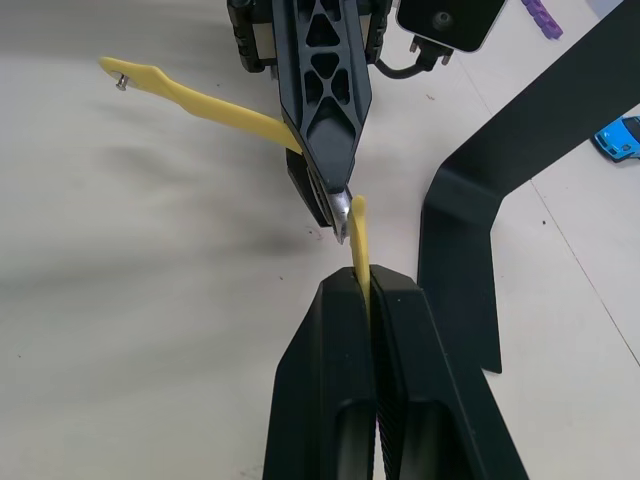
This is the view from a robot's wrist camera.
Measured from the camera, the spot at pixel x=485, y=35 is 170 millimetres away.
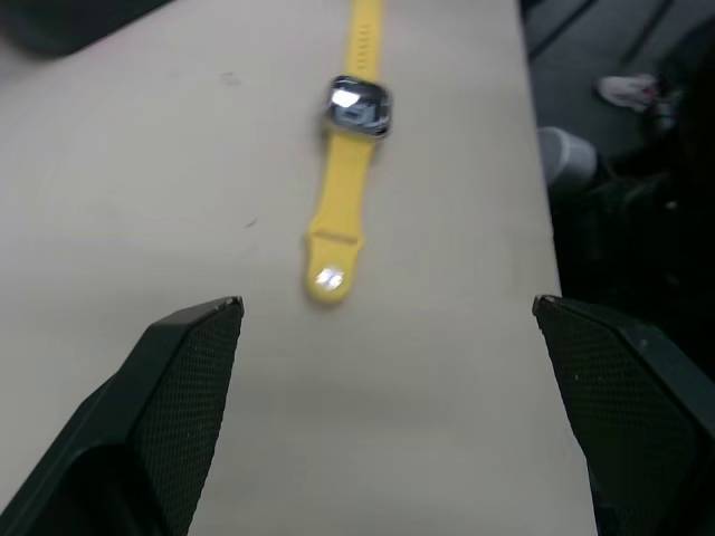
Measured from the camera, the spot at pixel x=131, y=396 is 60 millimetres away.
